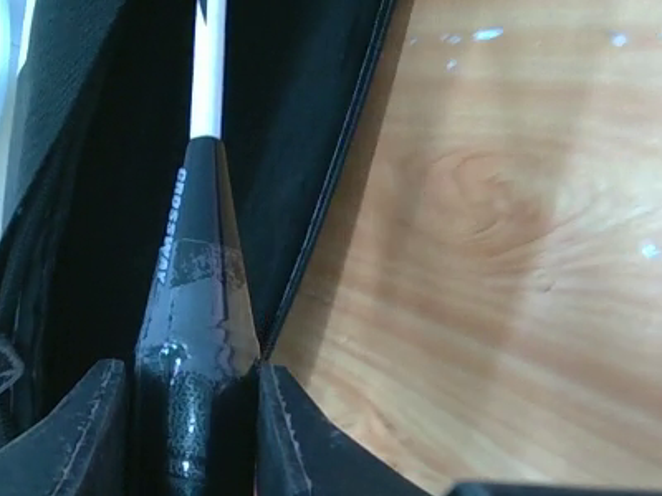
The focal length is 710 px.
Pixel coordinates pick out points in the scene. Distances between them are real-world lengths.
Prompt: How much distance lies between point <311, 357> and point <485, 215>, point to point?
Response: ~8.3 cm

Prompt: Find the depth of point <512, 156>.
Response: The depth is 21.6 cm.

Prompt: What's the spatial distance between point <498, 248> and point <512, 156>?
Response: Around 2.6 cm, point to point.

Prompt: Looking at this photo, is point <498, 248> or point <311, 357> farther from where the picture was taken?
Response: Probably point <311, 357>.

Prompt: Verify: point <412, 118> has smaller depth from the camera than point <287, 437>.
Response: No

